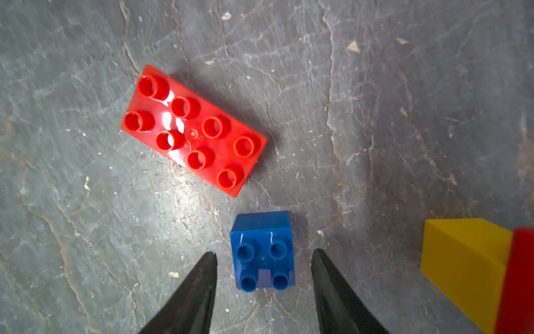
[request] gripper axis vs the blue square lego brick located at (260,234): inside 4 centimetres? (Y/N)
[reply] Y
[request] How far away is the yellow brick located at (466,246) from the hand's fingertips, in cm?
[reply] About 9.4 centimetres.
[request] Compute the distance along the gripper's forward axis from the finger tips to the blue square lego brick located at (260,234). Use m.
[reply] Roughly 0.007 metres.
